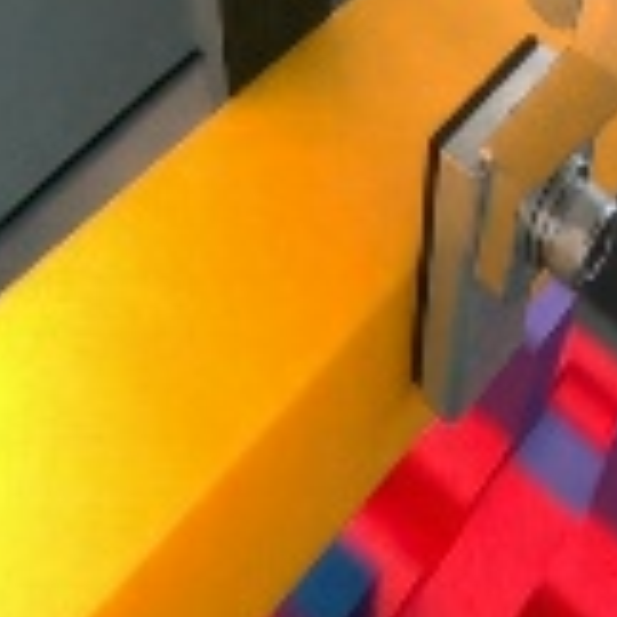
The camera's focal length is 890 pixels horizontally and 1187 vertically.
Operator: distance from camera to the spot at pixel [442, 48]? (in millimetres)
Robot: 156 mm
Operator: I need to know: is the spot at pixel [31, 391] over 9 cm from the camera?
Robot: yep
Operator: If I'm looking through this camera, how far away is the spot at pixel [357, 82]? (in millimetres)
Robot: 151 mm
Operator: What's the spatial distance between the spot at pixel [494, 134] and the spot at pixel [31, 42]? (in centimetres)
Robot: 50.0 cm
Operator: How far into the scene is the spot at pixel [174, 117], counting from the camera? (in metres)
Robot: 0.599 m
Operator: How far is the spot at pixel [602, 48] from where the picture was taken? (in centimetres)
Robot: 11.7 cm
